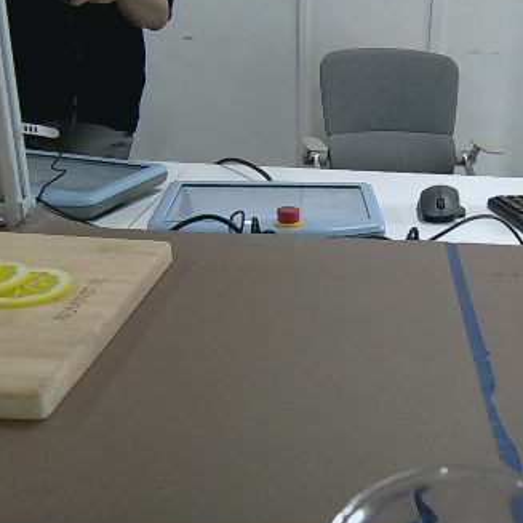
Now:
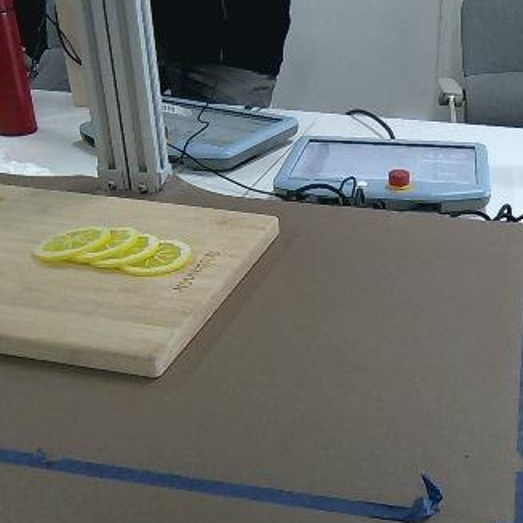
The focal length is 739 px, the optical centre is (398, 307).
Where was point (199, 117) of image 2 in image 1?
[53, 166]
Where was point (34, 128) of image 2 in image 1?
out of view
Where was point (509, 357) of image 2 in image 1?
[462, 365]
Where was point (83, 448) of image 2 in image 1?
out of view
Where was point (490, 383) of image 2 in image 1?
[449, 392]
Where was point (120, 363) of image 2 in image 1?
out of view
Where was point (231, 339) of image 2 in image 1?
[133, 371]
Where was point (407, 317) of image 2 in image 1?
[338, 334]
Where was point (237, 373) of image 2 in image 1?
[147, 407]
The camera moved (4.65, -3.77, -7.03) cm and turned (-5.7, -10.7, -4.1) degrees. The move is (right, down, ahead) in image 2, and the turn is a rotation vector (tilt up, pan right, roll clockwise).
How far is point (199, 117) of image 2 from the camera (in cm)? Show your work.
Same point in image 1: (53, 166)
Lens distortion: small
Corrected for the turn = (53, 166) rotated by (5.7, 10.7, 4.1) degrees = (216, 81)
Parallax in y = 81 − 117 = -36 px
Pixels from centre = 81 − 307 = -226 px
Depth = (focal length × move down − pixels from centre × move ahead) ÷ parallax = (739 × (-3.77) − (-226) × (-7.03)) ÷ (-36) = (-2786.03 − 1588.78) ÷ (-36) = -4374.81 ÷ (-36) = 121.5 cm
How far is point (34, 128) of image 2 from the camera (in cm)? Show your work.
Same point in image 1: out of view, so can't triangulate
Estimated depth ≈ 123.9 cm
